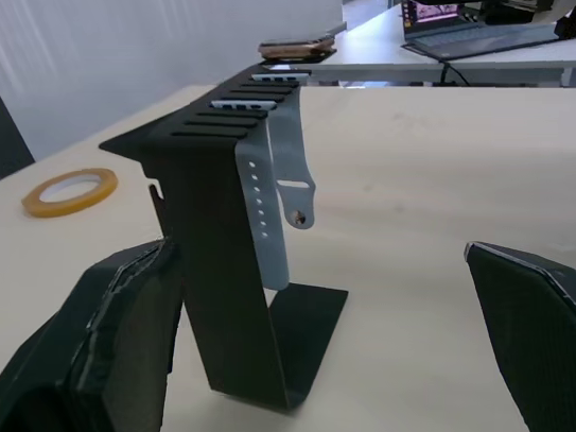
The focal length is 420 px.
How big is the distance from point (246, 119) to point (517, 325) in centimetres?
12.2

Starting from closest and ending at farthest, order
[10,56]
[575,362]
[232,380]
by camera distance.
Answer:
[575,362] < [232,380] < [10,56]

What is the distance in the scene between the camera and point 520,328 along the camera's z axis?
0.078 meters

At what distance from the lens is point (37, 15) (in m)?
0.785

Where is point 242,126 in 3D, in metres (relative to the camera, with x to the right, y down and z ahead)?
(-0.018, -0.034, 0.162)

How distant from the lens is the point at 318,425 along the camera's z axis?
22.8 cm

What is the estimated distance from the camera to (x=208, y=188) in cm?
16.3

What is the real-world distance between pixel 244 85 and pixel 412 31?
1.139 metres

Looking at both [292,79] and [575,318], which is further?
[292,79]

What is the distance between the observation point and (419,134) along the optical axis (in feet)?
1.761

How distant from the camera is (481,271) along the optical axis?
0.095m

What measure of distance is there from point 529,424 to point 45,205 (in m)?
0.553

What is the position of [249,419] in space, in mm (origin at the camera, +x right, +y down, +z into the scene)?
(-22, 117, 237)

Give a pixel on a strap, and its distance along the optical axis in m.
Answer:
(272,200), 0.188 m

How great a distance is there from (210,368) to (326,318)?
10.0 centimetres

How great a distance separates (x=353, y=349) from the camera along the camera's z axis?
0.889ft

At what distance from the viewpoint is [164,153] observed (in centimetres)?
16.0

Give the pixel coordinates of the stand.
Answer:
[219,289]

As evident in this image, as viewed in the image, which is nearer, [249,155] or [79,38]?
[249,155]
